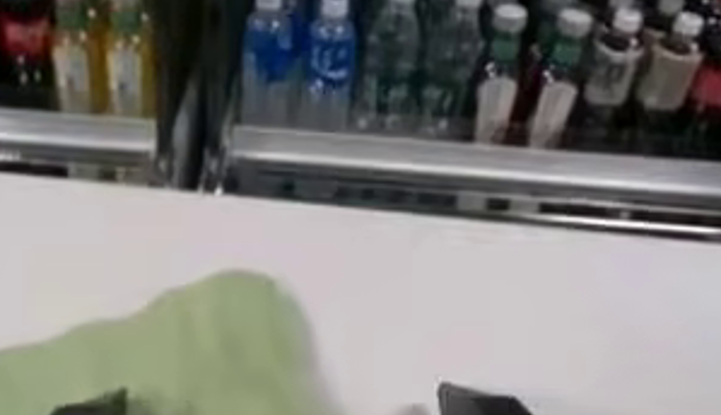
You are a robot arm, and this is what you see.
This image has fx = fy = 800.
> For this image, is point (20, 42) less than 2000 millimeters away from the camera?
Yes.
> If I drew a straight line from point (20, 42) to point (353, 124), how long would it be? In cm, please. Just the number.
44.9
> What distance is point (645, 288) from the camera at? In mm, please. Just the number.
288
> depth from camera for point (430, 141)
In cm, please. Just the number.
108.2
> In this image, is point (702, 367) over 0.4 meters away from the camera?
No.
